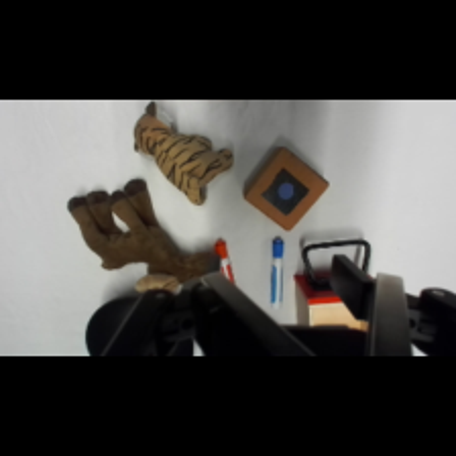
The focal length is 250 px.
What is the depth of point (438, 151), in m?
0.37
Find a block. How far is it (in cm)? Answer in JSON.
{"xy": [286, 188], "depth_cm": 34.9}
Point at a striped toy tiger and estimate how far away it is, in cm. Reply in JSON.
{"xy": [188, 163], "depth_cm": 30.6}
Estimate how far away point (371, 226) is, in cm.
40.0
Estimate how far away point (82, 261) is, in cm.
43.1
